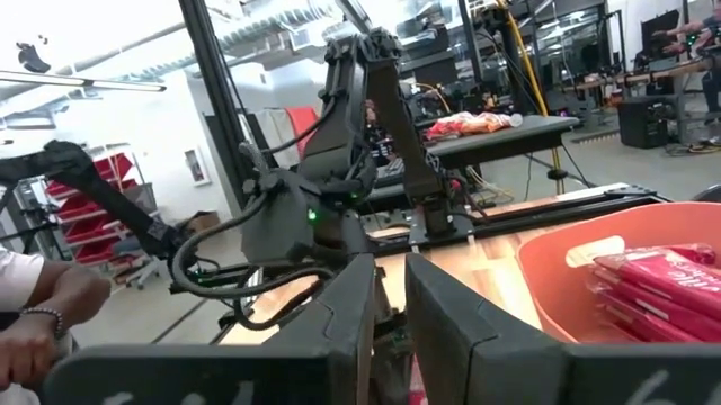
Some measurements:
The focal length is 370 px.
How far away from the fingertips is the basket at (674, 223) (millimetres)?
Answer: ~361 mm
